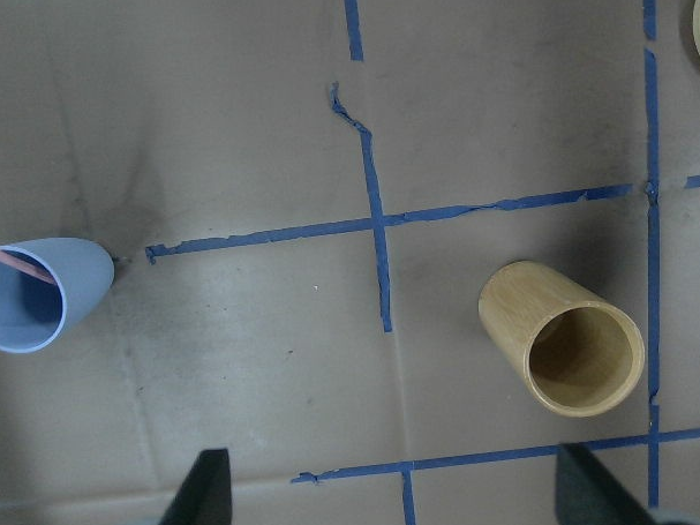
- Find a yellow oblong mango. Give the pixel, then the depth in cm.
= not in this picture
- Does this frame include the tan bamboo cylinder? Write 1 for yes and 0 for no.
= 1
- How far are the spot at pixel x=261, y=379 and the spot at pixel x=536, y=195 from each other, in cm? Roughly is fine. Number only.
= 30
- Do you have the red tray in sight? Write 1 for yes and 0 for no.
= 0
